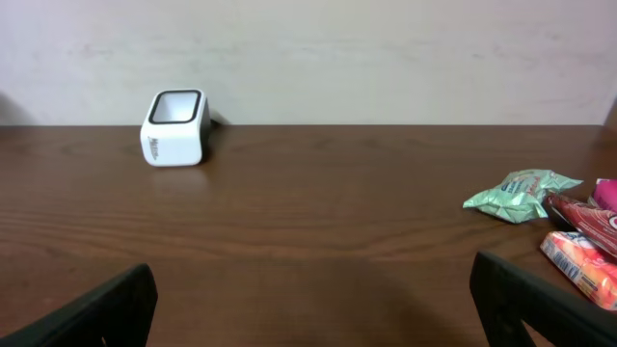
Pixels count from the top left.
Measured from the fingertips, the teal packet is 13.4 inches away.
